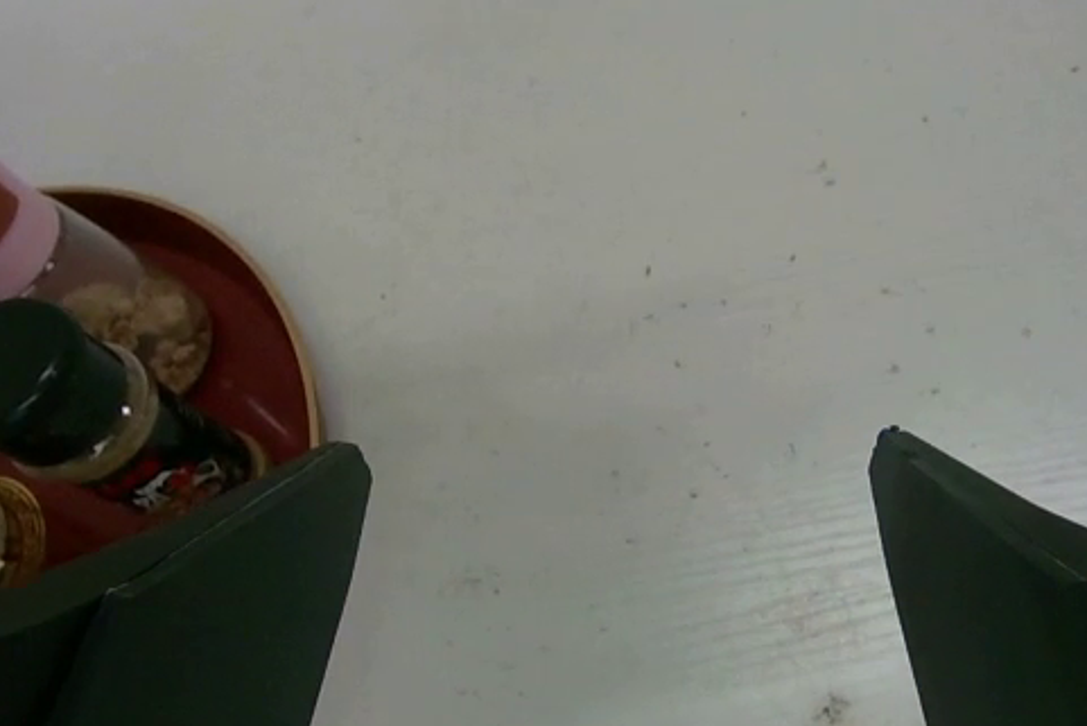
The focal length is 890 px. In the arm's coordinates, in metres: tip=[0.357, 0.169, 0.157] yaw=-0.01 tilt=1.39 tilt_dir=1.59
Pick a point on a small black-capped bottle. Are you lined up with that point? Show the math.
Small black-capped bottle: at (21, 385)
Where the gripper would land if it went straight down: (713, 628)
Error right in the image: about -0.153 m
Error up in the image: about 0.041 m
Image right, in the arm's axes = (cos(yaw), sin(yaw)) = (cos(-0.01), sin(-0.01)) = (1.000, -0.010)
Image up, in the arm's axes = (-sin(yaw), cos(yaw)) = (0.010, 1.000)
Move = error right * image right + error up * image up = -0.153 * (1.000, -0.010) + 0.041 * (0.010, 1.000) = (-0.153, 0.043) m
New position = tip + move = (0.357, 0.169) + (-0.153, 0.043) = (0.204, 0.212) m
Distance to move = sqrt((-0.153)^2 + 0.043^2) = 0.159 m
Lined up (within 0.02 m)? 0.159 >= 0.02, so no
